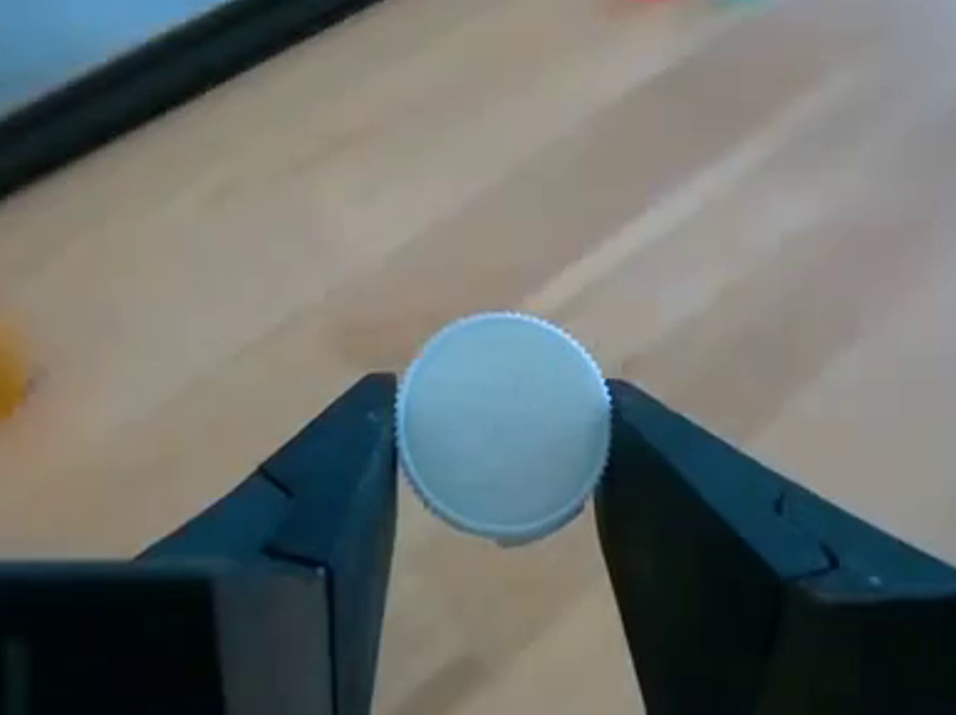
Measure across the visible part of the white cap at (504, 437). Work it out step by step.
Real size ~ 2.8 cm
Endpoints: (504, 312), (504, 543)
Size in pixels = 543 - 312 = 231 px
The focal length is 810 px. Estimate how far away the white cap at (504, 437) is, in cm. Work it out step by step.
Depth = focal length * real size / size in pixels = 810 * 2.8 / 231 = 9.8 cm
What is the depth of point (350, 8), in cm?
36.1
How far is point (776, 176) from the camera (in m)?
0.360
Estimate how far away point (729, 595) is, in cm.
6.8
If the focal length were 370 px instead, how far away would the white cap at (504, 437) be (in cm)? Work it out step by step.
Depth = focal length * real size / size in pixels = 370 * 2.8 / 231 = 4.5 cm
